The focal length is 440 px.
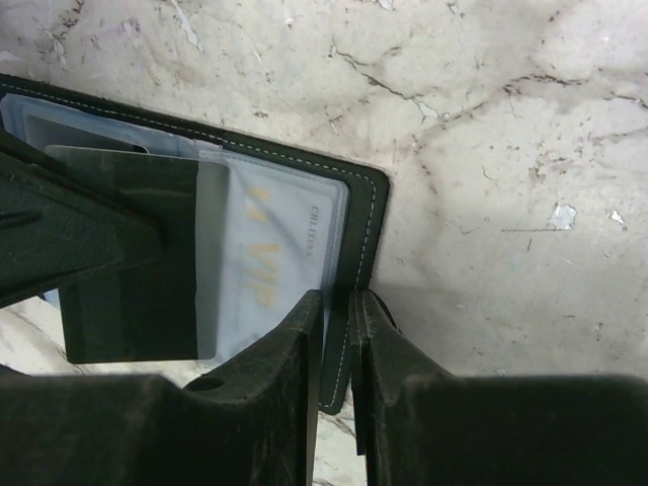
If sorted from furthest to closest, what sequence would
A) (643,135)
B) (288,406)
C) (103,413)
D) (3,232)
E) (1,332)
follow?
1. (1,332)
2. (3,232)
3. (643,135)
4. (288,406)
5. (103,413)

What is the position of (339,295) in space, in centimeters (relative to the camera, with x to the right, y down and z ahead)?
(0.6, 1.8, 15.2)

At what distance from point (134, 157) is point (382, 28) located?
0.287 ft

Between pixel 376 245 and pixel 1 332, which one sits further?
pixel 1 332

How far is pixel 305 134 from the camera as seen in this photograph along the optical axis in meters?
0.140

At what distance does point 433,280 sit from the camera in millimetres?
143

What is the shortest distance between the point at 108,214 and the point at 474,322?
0.122 metres

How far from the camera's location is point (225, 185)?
0.501 ft

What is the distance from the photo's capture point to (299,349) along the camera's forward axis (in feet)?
0.307

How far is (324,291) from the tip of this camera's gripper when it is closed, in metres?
0.007

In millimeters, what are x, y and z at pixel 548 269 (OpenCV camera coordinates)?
(68, 8, 127)

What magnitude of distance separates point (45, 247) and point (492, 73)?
13.9 centimetres

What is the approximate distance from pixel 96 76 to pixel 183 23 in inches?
1.71

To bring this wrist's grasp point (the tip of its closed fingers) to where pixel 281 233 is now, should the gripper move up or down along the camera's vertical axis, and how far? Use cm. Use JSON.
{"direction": "up", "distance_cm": 2.3}

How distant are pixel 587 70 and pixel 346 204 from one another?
0.246 ft

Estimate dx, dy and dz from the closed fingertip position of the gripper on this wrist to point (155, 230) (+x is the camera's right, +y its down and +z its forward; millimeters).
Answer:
(-62, -24, 3)

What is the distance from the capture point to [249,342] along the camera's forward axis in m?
0.173

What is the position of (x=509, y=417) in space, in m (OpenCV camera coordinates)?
(0.014, 0.013, 0.031)

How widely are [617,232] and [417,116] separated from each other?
0.212ft

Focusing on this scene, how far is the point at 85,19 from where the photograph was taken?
0.155m

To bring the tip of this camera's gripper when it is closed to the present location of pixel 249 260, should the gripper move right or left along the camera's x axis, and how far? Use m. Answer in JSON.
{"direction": "left", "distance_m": 0.031}

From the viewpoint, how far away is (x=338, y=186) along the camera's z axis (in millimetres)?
138

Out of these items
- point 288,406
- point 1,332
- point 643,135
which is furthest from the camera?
point 1,332

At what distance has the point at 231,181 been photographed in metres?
0.151

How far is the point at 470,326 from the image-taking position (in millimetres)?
144

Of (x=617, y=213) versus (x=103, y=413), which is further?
(x=617, y=213)

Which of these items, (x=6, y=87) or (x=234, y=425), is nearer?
(x=234, y=425)
